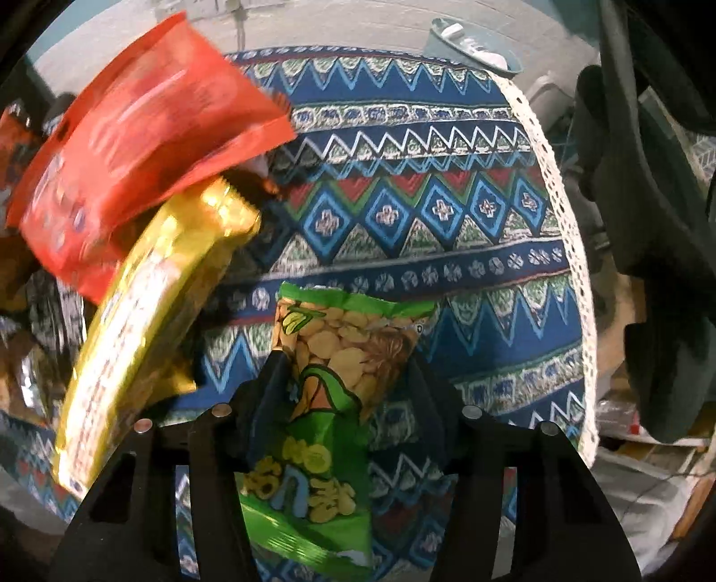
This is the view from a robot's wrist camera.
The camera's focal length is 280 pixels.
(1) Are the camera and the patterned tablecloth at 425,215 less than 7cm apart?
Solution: no
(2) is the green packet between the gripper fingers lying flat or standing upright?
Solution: lying flat
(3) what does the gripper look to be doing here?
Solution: It looks to be picking up or placing a green snack packet on the table.
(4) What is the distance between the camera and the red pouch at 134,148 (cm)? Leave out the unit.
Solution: 7.4
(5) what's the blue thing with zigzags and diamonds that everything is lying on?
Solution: a patterned tablecloth
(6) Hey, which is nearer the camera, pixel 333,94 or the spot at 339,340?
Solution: spot at 339,340
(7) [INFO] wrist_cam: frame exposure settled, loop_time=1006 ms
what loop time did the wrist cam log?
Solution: The wrist cam logged a loop time of 1006 ms.
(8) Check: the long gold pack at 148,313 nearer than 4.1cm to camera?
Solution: no
